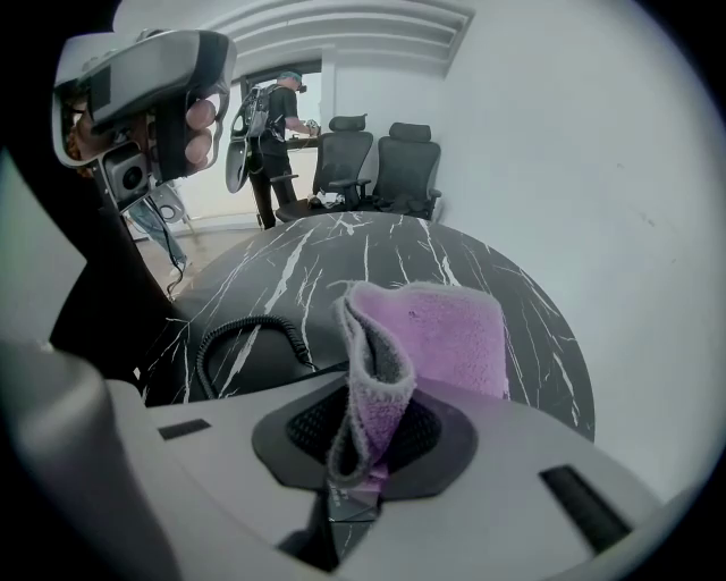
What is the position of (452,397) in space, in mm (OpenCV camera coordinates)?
(39, 47, 69)

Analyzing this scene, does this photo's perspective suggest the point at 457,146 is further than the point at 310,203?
No

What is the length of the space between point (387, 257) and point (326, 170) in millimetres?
1334

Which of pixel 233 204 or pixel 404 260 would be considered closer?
pixel 404 260

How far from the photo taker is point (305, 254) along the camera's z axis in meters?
0.384

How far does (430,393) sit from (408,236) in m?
0.399

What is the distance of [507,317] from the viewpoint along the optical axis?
238 mm

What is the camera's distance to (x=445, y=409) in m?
0.062

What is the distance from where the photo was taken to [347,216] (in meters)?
0.519

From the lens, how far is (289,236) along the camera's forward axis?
45.6 cm

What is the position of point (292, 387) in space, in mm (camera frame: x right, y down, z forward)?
(-38, 45, 76)

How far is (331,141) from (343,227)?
1227 mm

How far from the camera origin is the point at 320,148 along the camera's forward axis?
3.671 feet

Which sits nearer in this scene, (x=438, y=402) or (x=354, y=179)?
(x=438, y=402)

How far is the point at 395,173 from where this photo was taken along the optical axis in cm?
116.4

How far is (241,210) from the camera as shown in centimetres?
196.9

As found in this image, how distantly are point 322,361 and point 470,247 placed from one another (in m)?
0.399
